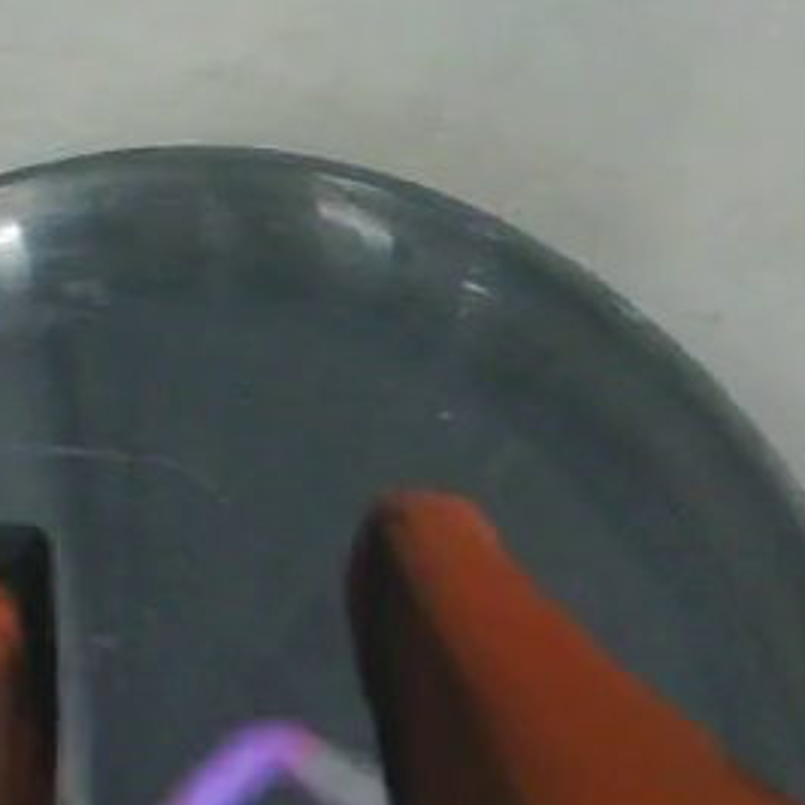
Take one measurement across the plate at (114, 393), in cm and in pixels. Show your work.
Physical size ≈ 12.0 cm
Opposite edges: (91, 156), (155, 798)
Apparent size = √((155 − 91)² + (798 − 156)²) = 645 px
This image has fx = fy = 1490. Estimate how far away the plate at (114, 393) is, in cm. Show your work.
Distance = focal length × physical size / apparent size = 1490 × 12.0 / 645 = 27.7 cm
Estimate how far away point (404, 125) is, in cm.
31.3
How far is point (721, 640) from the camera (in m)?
0.25
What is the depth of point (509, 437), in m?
0.27
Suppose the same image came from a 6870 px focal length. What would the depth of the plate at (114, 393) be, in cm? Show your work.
Distance = focal length × physical size / apparent size = 6870 × 12.0 / 645 = 127.8 cm
